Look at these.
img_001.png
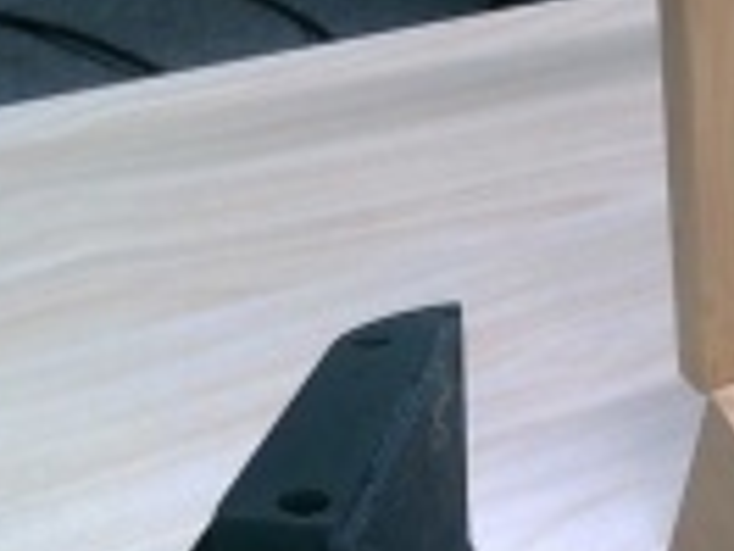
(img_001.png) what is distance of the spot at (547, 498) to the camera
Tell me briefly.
Estimated at 331 millimetres.
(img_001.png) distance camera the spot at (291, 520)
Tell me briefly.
About 75 millimetres.
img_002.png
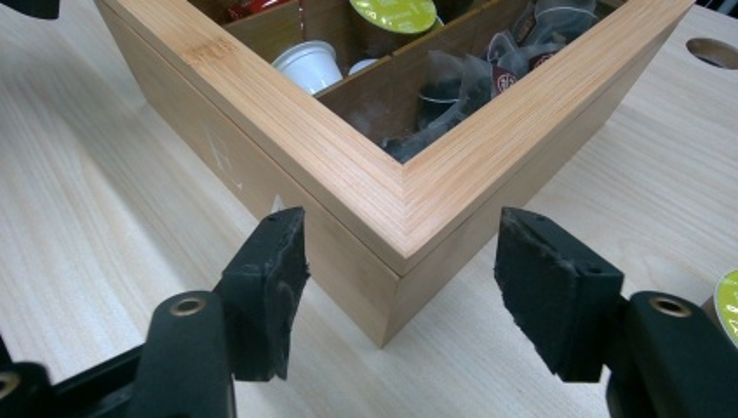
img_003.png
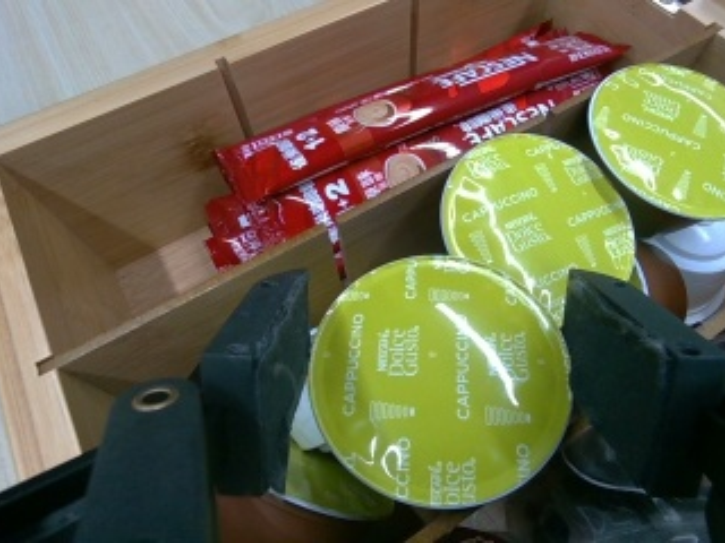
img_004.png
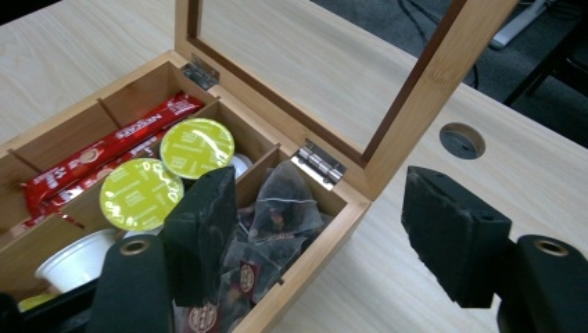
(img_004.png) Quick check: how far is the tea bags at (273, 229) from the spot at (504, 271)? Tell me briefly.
About 159 millimetres.
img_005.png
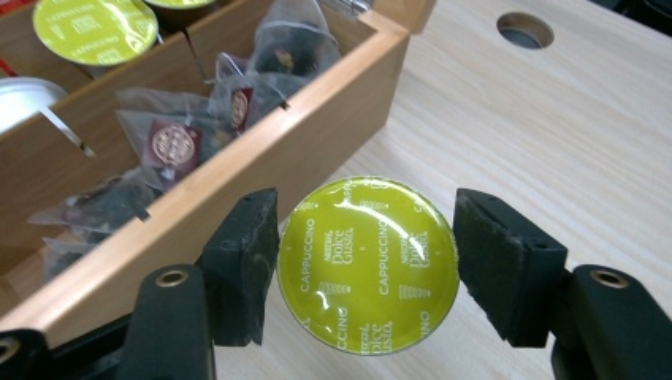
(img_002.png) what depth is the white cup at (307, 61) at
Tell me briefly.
202 millimetres.
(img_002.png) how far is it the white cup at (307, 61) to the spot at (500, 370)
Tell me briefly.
About 179 millimetres apart.
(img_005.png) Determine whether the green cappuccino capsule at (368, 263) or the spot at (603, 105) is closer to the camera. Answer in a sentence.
The green cappuccino capsule at (368, 263) is closest.
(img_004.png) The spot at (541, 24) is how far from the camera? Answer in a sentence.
The depth is 1504 millimetres.
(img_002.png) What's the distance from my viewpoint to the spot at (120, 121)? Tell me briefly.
Around 248 millimetres.
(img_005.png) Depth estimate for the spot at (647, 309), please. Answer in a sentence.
It's roughly 54 millimetres from the lens.
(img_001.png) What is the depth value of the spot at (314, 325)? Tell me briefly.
Estimated at 379 millimetres.
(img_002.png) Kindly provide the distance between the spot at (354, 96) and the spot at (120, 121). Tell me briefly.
Somewhere around 174 millimetres.
